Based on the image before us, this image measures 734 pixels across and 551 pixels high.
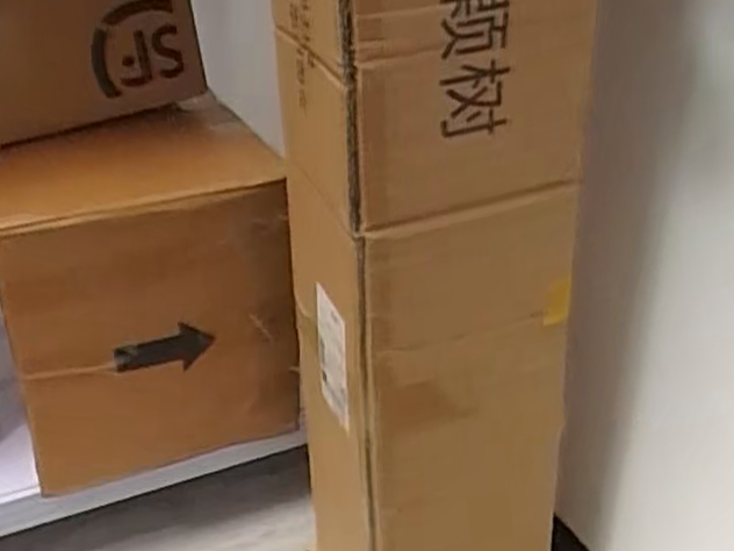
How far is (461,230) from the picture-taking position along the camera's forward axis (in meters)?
0.632

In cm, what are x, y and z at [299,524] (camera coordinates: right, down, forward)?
(-8.8, 32.4, 107.4)

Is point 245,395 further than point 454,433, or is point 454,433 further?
point 245,395

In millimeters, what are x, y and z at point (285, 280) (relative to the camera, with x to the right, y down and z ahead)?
(-91, 6, 921)

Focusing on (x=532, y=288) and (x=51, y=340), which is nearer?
(x=532, y=288)

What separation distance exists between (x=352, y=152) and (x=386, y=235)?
70 mm

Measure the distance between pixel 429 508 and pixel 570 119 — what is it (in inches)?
14.44

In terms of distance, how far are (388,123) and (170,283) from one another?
386 mm

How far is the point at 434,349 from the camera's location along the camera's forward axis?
0.689 m

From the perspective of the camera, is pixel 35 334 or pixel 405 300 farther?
pixel 35 334

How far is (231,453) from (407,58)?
602mm

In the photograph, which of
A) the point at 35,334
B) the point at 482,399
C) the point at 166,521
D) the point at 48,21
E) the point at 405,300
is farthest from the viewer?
the point at 166,521

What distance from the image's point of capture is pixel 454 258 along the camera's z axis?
25.37 inches

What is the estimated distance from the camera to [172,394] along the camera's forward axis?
35.40 inches

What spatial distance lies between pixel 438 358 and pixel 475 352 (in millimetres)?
33

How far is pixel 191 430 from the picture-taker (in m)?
0.935

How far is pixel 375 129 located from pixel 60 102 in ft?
1.997

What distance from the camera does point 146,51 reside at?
2.961ft

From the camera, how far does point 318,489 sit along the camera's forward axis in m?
1.094

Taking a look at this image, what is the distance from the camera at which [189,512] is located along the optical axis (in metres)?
1.081

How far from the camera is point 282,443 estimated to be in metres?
1.040

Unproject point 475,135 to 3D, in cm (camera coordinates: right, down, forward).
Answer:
(7.9, -10.2, 60.9)

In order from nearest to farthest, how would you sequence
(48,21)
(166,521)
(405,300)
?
(405,300), (48,21), (166,521)
